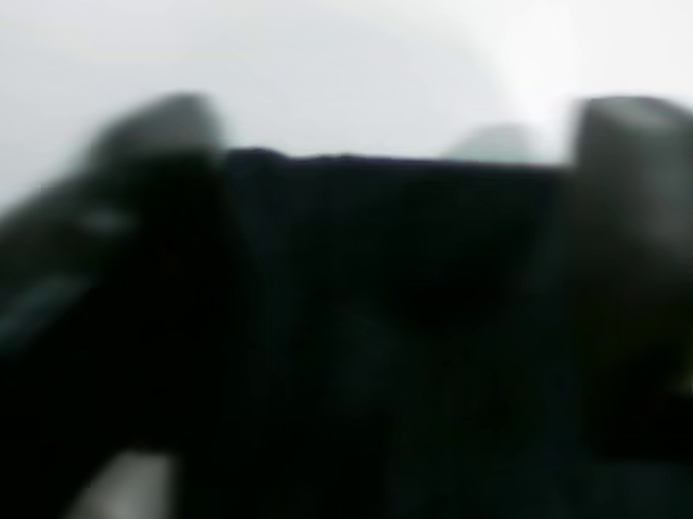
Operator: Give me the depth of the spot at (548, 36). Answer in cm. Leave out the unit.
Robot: 11.7
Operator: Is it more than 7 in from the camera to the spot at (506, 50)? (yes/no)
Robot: no
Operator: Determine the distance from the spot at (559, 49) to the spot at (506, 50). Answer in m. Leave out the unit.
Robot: 0.008
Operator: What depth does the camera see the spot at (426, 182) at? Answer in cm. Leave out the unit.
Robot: 10.9
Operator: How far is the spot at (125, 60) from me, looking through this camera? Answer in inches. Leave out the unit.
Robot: 4.6
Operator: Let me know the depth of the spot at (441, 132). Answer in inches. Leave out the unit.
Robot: 4.6
